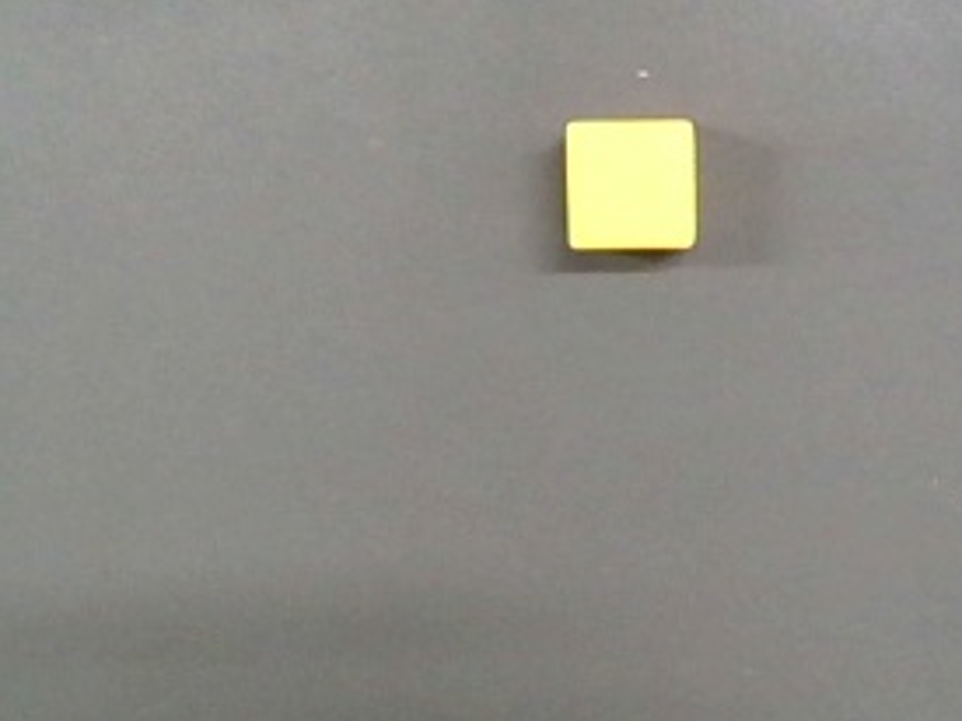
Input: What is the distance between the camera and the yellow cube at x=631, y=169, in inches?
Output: roughly 21.1 inches
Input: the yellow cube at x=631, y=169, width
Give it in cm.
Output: roughly 5.0 centimetres
